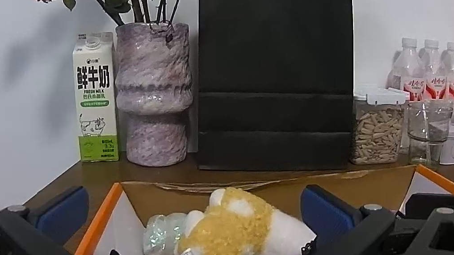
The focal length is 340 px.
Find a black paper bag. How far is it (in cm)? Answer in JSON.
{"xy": [276, 63], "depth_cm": 52.0}
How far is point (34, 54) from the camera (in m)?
0.69
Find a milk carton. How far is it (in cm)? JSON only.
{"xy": [92, 51], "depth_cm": 56.8}
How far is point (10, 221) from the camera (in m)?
0.08
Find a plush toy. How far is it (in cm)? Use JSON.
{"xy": [241, 231], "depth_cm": 23.5}
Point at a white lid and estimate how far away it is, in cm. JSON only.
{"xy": [370, 94], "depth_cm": 51.8}
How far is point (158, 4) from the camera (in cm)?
55.0
